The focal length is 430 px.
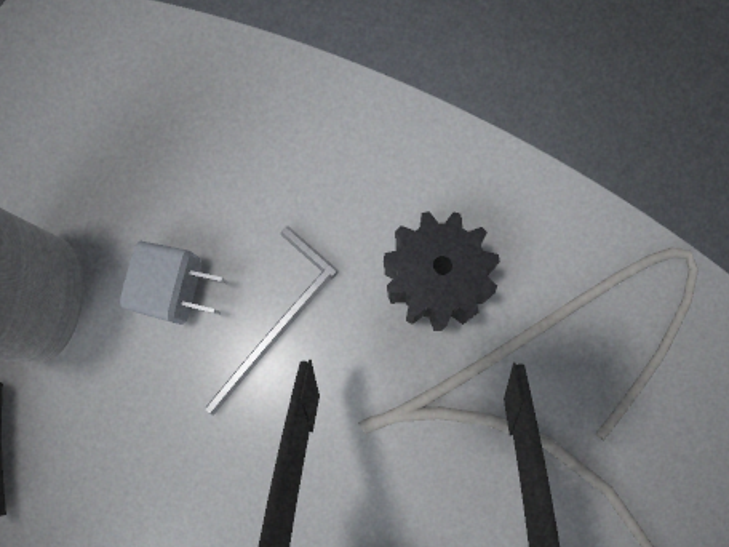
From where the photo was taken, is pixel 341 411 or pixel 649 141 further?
pixel 649 141

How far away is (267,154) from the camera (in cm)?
18.8

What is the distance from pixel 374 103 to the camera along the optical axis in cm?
19.1

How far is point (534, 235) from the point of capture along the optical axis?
17.0 cm

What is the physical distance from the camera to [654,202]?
3.023 feet

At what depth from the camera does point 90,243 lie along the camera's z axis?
18.6 centimetres

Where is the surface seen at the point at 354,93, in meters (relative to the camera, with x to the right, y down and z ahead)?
(-0.006, -0.085, 0.193)

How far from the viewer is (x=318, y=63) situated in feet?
0.653

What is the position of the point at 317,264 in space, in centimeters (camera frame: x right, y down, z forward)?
(-1.9, -0.4, 17.0)

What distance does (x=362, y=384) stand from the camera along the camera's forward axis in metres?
0.161

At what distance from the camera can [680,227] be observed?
2.954 ft

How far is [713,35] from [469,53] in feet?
3.459

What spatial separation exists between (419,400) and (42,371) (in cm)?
18.6

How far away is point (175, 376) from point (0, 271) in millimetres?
86

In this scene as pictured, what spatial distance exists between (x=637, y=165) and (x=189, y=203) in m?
1.130

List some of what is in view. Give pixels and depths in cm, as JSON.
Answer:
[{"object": "gear", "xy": [434, 287], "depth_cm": 14.6}, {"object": "charger", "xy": [163, 282], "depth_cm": 16.0}, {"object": "hex key", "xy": [283, 322], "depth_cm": 16.5}]

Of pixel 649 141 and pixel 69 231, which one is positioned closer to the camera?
pixel 69 231
